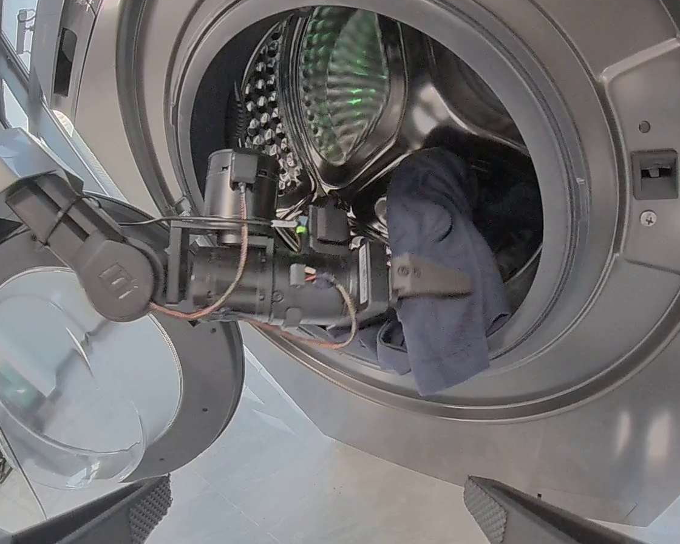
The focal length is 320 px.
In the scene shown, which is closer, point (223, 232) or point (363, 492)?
point (223, 232)

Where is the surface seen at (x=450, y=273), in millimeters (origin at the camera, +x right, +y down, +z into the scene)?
(78, 0, 221)

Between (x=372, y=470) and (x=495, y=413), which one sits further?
(x=372, y=470)

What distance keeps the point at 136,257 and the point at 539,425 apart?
0.349m

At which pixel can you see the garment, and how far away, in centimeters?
[451,332], 21.3 centimeters

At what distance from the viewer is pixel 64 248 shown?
167 mm

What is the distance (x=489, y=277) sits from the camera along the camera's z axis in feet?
0.747

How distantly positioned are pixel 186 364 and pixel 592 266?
400 millimetres

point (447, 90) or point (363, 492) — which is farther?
point (363, 492)

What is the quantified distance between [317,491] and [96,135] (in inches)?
27.30

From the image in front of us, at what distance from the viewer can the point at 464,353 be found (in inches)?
8.35

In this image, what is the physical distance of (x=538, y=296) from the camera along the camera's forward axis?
0.174m

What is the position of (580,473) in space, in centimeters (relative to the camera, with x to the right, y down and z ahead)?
(25.7, 19.6, 24.1)

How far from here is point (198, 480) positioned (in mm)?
674

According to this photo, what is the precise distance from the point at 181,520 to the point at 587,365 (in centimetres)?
88.0

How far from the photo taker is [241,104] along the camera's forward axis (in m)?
0.268

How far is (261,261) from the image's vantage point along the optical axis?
20.7 centimetres

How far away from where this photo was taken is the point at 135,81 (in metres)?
0.226
